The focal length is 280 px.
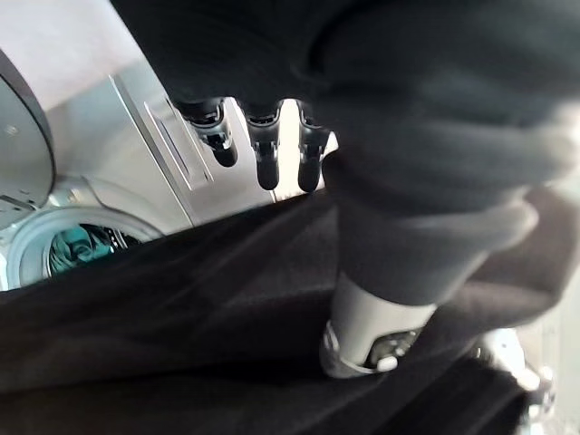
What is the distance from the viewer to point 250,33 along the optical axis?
67mm

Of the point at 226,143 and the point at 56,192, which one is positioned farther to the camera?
the point at 56,192

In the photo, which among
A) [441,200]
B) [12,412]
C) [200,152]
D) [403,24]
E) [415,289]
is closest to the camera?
[403,24]

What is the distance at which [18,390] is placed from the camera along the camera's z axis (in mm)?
148

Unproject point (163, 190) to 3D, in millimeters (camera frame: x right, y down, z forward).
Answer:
(-200, -66, 426)

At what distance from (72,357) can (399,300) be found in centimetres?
18.1

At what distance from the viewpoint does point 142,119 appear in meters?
0.39

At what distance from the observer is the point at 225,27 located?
0.07 meters

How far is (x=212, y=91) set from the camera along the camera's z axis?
0.09m

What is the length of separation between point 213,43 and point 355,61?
0.04 metres

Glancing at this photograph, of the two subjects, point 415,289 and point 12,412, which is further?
point 12,412

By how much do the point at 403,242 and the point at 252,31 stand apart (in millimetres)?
67

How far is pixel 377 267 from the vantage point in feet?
0.31

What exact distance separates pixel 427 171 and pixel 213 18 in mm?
61

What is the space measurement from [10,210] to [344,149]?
1.719ft

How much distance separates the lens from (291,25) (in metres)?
0.06

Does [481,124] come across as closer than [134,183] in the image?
Yes

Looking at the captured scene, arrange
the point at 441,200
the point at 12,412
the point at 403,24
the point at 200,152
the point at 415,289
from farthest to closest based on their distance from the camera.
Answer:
1. the point at 200,152
2. the point at 12,412
3. the point at 415,289
4. the point at 441,200
5. the point at 403,24

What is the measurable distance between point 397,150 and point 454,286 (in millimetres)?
57

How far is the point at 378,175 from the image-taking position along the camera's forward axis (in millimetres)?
74

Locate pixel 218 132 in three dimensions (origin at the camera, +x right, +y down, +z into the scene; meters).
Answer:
(-0.040, -0.053, 0.147)

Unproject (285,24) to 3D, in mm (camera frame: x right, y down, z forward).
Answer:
(-2, -45, 61)

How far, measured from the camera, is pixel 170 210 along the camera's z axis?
44.0 centimetres
